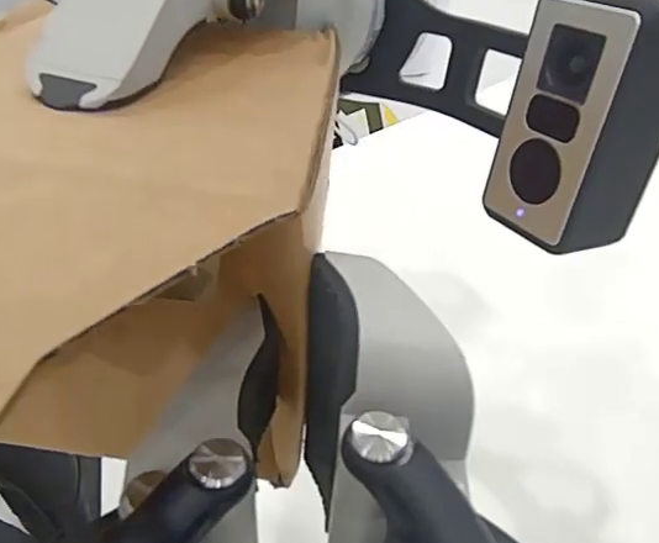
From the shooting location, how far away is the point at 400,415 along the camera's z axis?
89 millimetres

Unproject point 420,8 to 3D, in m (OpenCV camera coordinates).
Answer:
(0.030, -0.093, 0.213)

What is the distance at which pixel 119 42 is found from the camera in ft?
0.351

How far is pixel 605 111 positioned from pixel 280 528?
332 millimetres

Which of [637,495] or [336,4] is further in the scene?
[637,495]

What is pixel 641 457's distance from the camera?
35.3 centimetres

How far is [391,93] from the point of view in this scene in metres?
0.231

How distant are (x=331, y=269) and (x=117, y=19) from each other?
0.199 ft

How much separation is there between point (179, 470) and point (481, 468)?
1.095 ft

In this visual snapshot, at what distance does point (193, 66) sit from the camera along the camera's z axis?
0.123m

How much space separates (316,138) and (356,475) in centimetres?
5.7

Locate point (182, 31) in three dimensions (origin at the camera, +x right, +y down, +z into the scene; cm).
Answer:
(-3.0, -4.8, 11.9)

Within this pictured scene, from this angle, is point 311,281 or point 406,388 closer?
point 406,388

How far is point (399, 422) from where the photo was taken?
0.273ft

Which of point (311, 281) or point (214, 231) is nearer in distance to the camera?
point (214, 231)

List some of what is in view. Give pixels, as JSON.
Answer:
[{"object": "thin side wall", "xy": [280, 415]}]

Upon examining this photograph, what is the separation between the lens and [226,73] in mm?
122

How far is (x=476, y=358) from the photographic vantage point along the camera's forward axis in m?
0.435
